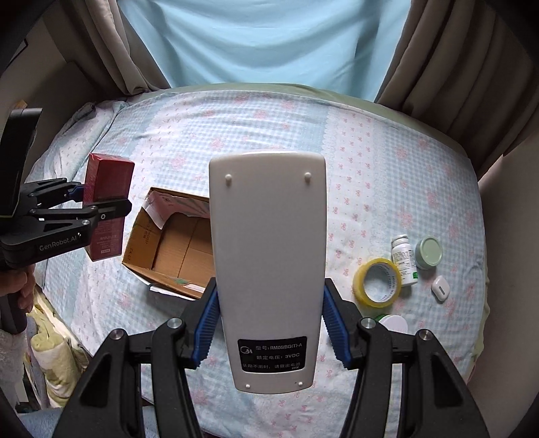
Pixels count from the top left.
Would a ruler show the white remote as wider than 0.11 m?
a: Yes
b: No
b
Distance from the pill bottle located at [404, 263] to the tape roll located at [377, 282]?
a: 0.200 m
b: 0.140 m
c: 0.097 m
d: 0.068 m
d
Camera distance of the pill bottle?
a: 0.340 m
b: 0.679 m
a
